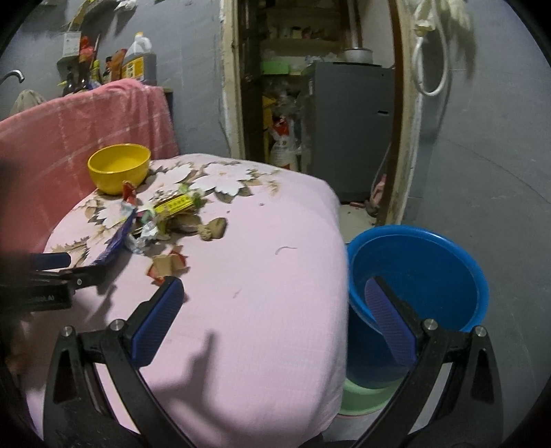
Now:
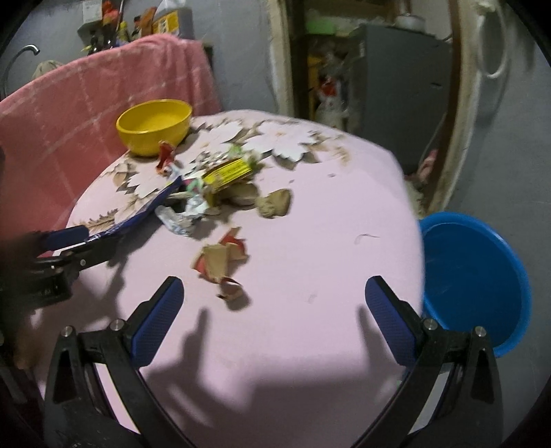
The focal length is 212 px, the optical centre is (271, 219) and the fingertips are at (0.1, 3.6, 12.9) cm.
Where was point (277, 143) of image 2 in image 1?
[219, 181]
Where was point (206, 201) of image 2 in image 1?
[157, 227]
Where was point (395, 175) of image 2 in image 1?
[323, 199]
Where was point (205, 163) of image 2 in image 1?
[159, 200]
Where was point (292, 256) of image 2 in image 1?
[223, 266]
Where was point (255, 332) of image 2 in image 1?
[191, 319]
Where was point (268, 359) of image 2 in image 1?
[199, 338]
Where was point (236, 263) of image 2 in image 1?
[179, 272]
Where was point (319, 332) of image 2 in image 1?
[240, 318]
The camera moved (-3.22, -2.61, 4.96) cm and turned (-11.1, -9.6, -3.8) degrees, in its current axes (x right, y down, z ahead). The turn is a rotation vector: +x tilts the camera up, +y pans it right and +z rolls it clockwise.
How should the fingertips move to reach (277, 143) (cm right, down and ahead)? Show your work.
In image 1: (219, 181)
Lens distortion: too large to triangulate
Depth ≈ 29.2 cm
Right of the camera ≈ 0.9 cm
Down from the camera ≈ -11.0 cm
Offset = (right, down, depth) - fingertips = (0.9, -11.0, 29.2) - (0.1, 3.6, 12.9) = (0.8, -14.6, 16.3) cm
Between the fingers? no
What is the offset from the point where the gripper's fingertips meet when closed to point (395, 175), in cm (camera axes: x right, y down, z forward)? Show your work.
In image 1: (323, 199)
Lens distortion: too large to triangulate
Depth ≈ 26.3 cm
Right of the camera ≈ 17.9 cm
Down from the camera ≈ -6.3 cm
Offset = (right, down, depth) - fingertips = (17.9, -6.3, 26.3) - (0.1, 3.6, 12.9) = (17.8, -9.9, 13.4) cm
Between the fingers? no
